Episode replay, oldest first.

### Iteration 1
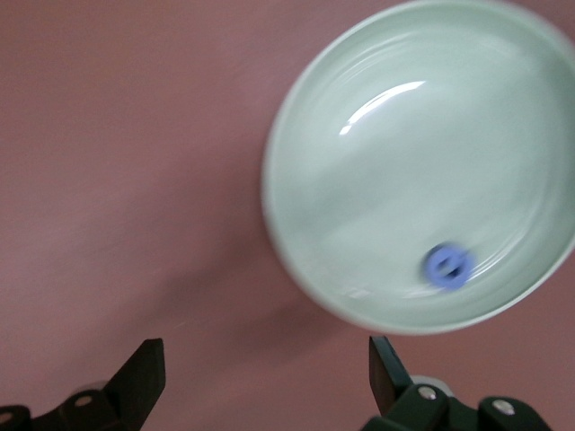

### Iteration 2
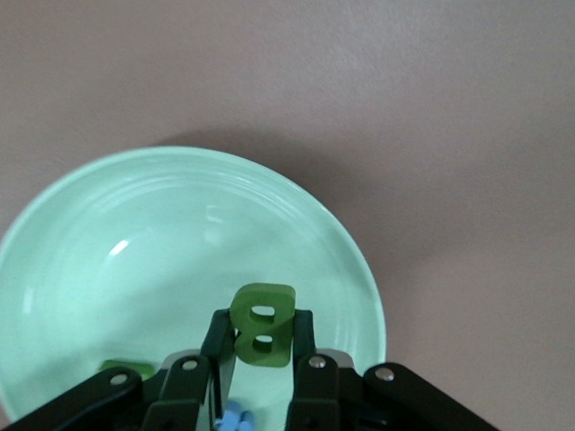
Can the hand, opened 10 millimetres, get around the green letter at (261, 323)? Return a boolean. false
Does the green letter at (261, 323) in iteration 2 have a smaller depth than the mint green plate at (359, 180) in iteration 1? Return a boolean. true
